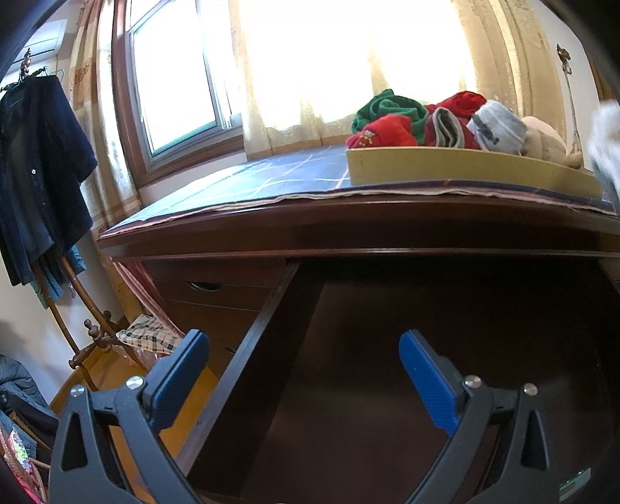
From the viewpoint of this photo, the surface at (381, 380) is 19.3 cm away.
distance from the surface at (360, 291) to the surface at (283, 434) is roughly 20.3 cm
Comparing the surface at (318, 309) with the surface at (283, 434), the object at greater depth is the surface at (318, 309).
Looking at the surface at (360, 291) and the surface at (312, 332), what sits nearer the lens is the surface at (312, 332).
The surface at (312, 332) and the surface at (368, 371) are 8.0 cm apart.
